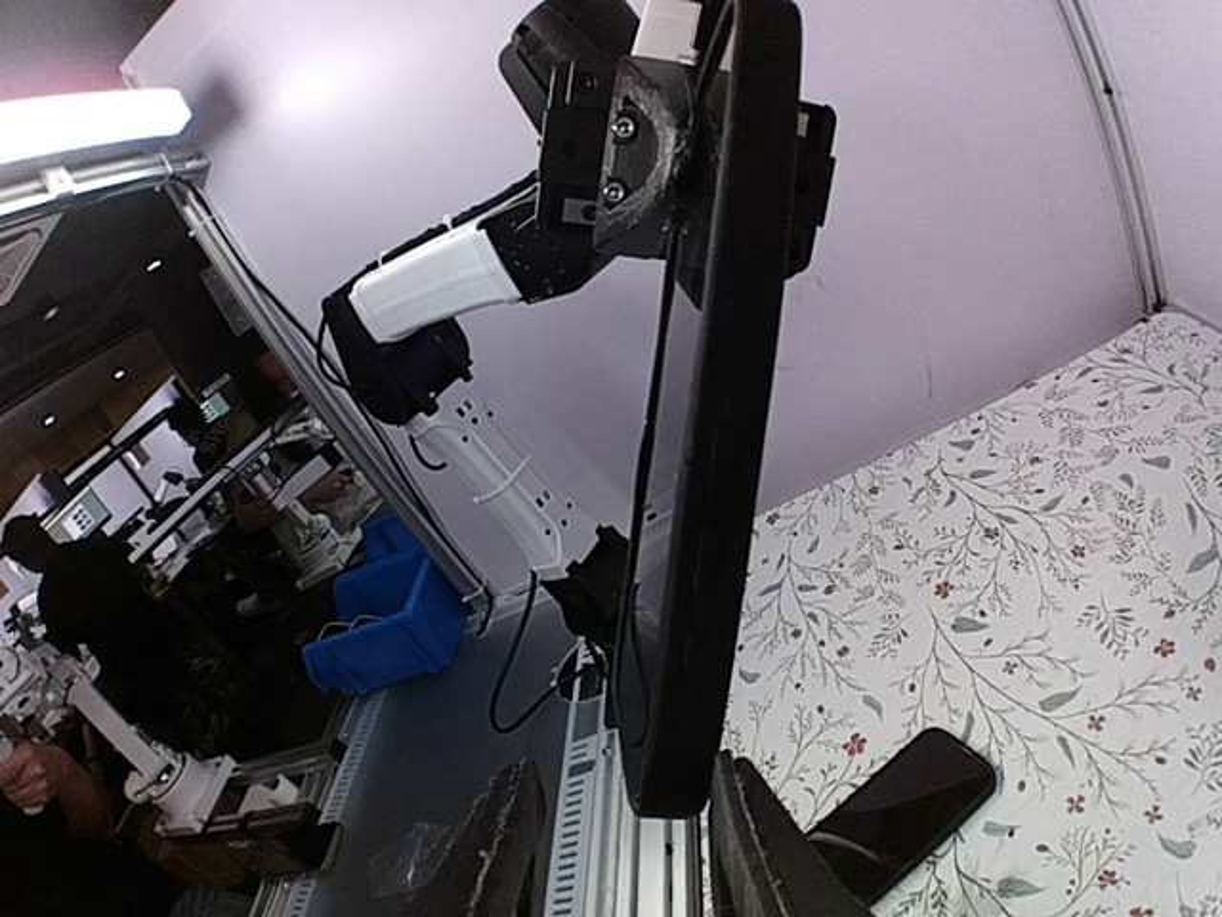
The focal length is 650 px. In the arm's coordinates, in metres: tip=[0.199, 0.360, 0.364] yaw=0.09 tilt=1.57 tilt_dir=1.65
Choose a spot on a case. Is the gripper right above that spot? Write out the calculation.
Case: pixel (715, 383)
Spot straight below the gripper: (630, 797)
Error right in the picture ≈ 0.039 m
Error up in the picture ≈ 0.025 m
Picture right, in the arm's axes = (cos(yaw), sin(yaw)) = (cos(0.09), sin(0.09)) = (0.996, 0.090)
Picture up, in the arm's axes = (-sin(yaw), cos(yaw)) = (-0.090, 0.996)
Move = error right * picture right + error up * picture up = 0.039 * (0.996, 0.090) + 0.025 * (-0.090, 0.996) = (0.037, 0.028) m
Goal = tip + move = (0.199, 0.360) + (0.037, 0.028) = (0.236, 0.388) m
Length of the move = sqrt(0.037^2 + 0.028^2) = 0.046 m
Lined up (within 0.02 m)? 0.046 >= 0.02, so no
